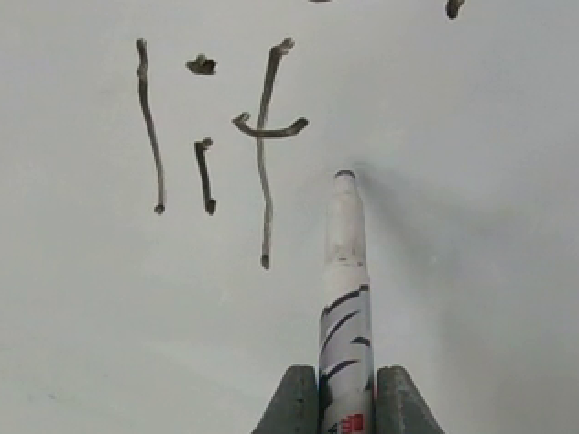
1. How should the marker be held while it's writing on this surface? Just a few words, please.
Firmly, with light tip pressure
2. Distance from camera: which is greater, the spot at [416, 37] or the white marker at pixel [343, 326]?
the spot at [416, 37]
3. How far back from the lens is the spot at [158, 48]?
18.8 cm
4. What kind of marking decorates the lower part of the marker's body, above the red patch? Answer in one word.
Stripes
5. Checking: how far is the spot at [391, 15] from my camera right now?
15.9 cm
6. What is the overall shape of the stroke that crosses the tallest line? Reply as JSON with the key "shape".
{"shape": "curved"}
